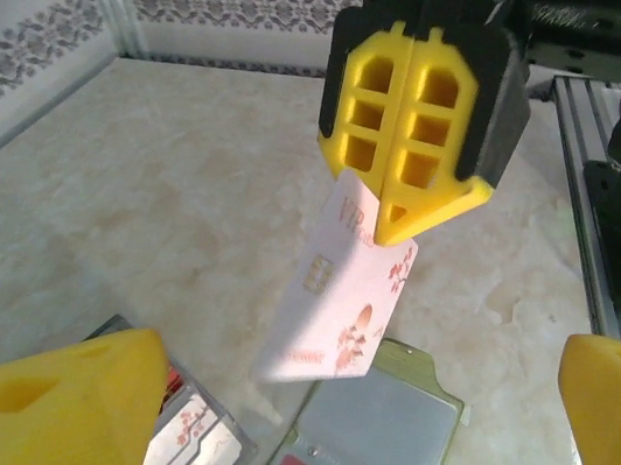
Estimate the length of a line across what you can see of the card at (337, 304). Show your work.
Real size ≈ 5.4 cm
Edges: (306, 379), (379, 205)
Size in the image = sqrt((379 - 306)^2 + (379 - 205)^2) = 189 px
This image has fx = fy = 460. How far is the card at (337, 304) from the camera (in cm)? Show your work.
Distance = focal length * real size / size in the image = 460 * 5.4 / 189 = 13.1 cm
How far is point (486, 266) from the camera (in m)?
0.438
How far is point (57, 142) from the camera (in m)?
0.597
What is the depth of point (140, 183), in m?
0.534
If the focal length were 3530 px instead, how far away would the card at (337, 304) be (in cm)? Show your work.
Distance = focal length * real size / size in the image = 3530 * 5.4 / 189 = 100.9 cm
